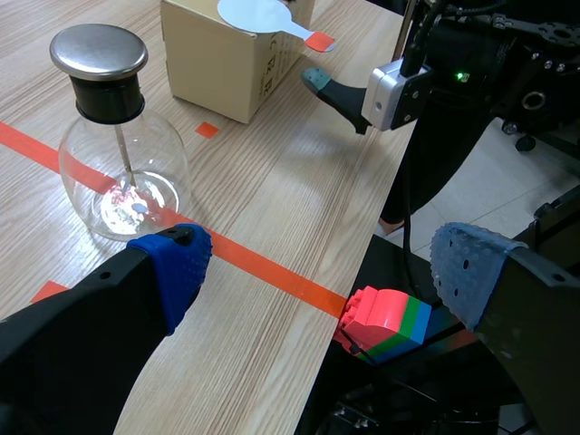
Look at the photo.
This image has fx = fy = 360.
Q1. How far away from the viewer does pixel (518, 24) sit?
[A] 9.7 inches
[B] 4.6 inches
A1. [A]

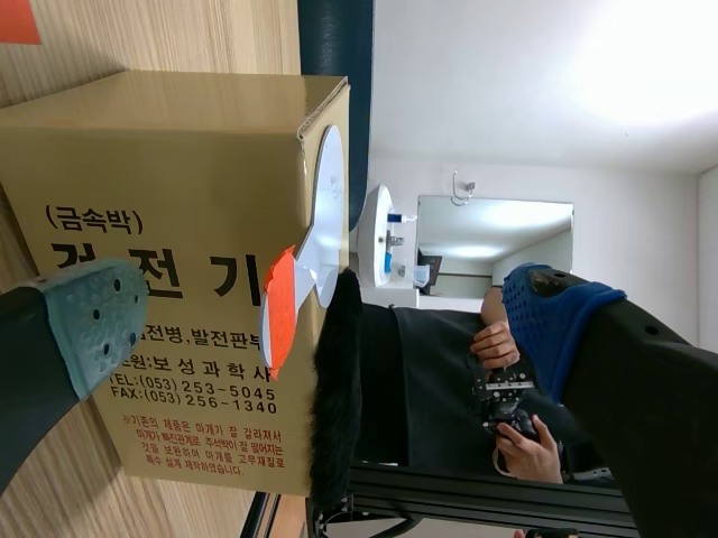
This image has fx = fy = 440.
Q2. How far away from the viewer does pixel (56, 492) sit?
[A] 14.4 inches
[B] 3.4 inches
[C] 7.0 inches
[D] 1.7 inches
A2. [C]

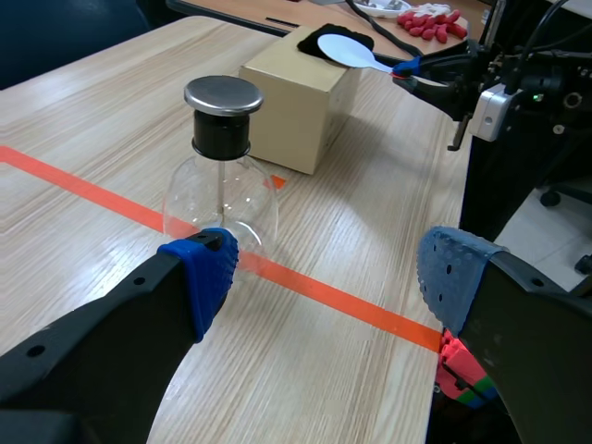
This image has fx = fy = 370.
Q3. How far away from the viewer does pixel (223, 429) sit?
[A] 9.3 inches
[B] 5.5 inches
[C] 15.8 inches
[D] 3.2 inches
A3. [A]

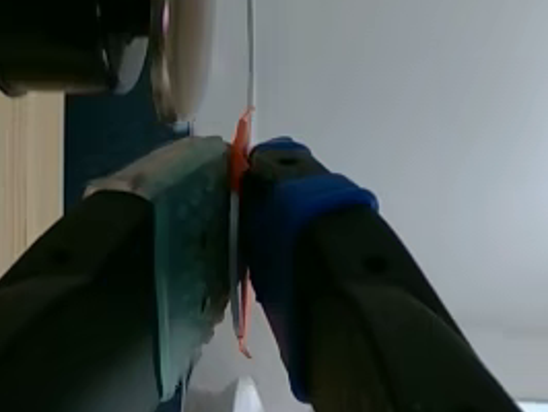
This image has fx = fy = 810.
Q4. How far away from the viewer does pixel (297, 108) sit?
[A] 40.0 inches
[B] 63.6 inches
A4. [B]

